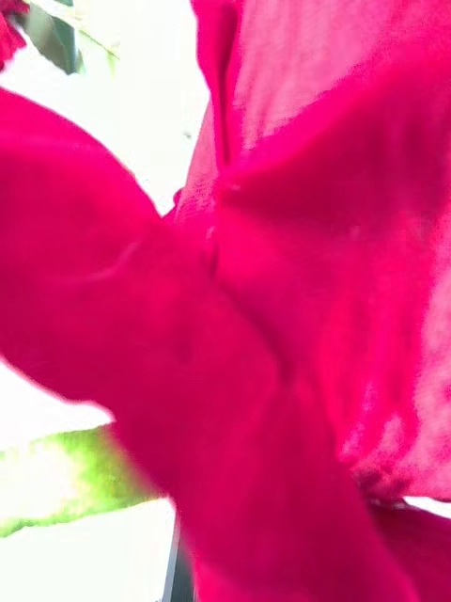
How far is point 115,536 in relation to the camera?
0.309 meters

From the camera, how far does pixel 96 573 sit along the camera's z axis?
12.48 inches

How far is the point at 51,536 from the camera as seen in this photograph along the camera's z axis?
0.994ft

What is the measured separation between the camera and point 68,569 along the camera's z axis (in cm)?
31.3

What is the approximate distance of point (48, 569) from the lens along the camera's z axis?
31.1 cm

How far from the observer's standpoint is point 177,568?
324 mm
